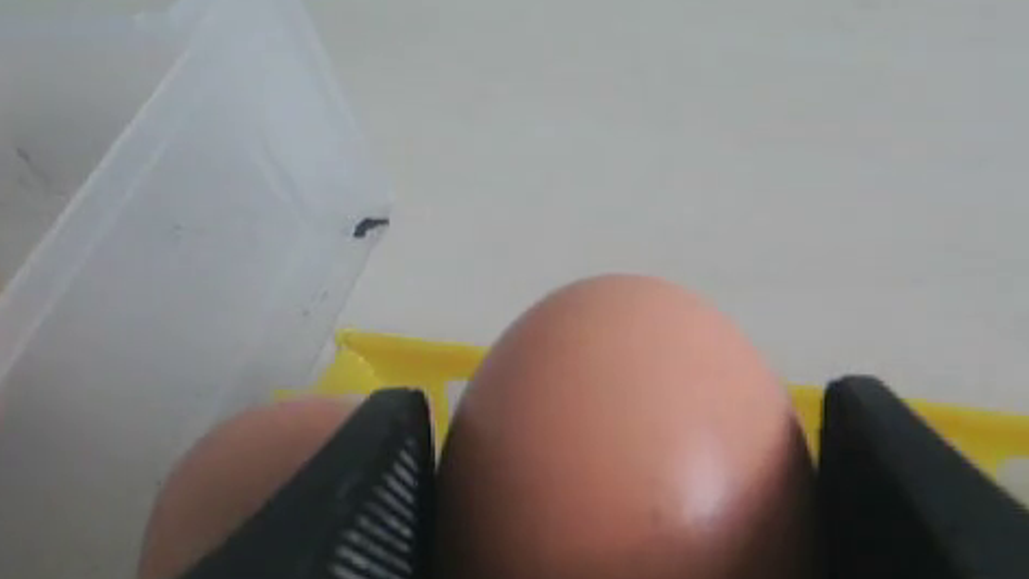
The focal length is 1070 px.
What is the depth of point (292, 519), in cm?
8.8
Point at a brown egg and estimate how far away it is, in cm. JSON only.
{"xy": [629, 556], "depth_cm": 9.4}
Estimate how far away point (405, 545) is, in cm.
10.3
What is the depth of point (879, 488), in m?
0.096
